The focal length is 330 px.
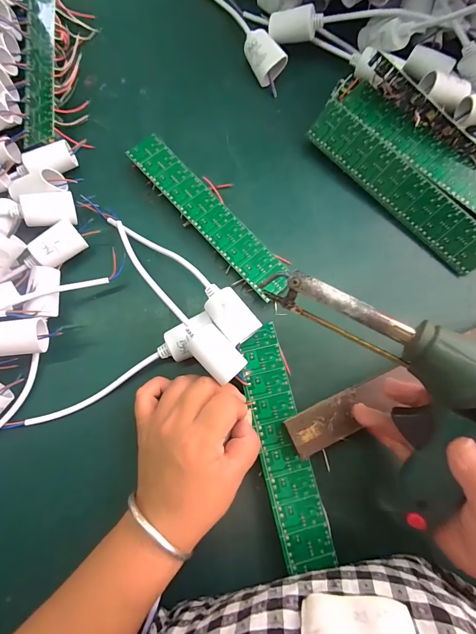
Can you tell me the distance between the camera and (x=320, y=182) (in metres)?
0.326

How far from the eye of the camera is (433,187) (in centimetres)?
29.8

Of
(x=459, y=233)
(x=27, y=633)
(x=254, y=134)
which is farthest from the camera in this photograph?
(x=254, y=134)

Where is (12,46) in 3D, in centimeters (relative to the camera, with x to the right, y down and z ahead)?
(-24.0, -28.7, 34.3)

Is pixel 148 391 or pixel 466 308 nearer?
pixel 148 391

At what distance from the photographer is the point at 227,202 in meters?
0.326

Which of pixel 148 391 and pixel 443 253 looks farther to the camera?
pixel 443 253

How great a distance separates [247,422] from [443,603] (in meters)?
0.150

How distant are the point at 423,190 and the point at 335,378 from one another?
7.51 inches

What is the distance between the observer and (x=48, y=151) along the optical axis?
30.7 cm

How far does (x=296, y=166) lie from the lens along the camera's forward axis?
0.331 m

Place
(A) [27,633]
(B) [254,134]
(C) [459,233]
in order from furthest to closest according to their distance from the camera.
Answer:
(B) [254,134], (C) [459,233], (A) [27,633]

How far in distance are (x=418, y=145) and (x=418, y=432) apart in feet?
0.837

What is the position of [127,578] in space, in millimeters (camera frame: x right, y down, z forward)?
(-71, 167, 210)

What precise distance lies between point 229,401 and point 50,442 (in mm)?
195

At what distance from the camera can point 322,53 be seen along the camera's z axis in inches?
13.66

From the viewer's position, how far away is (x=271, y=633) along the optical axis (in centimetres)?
17.9

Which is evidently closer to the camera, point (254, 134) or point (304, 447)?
point (304, 447)

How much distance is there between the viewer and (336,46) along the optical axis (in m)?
0.340

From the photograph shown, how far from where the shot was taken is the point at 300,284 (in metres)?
0.220

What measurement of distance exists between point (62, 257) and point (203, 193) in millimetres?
143

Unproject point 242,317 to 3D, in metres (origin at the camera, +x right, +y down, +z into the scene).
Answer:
(0.003, 0.001, 0.267)

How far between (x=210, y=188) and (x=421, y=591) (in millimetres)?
335
